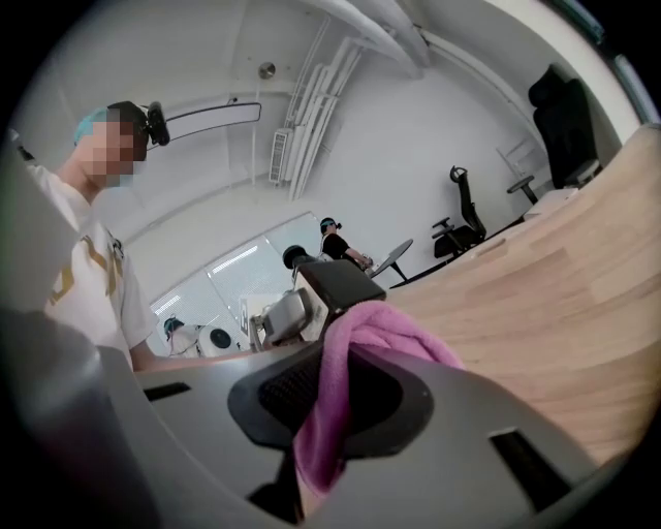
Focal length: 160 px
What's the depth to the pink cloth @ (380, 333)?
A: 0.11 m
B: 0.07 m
A
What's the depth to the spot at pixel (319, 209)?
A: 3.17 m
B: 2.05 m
A
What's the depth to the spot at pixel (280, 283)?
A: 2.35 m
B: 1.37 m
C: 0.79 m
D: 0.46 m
A
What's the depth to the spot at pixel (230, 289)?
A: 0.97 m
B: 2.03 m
B
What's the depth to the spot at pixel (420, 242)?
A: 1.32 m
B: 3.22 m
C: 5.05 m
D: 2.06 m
D
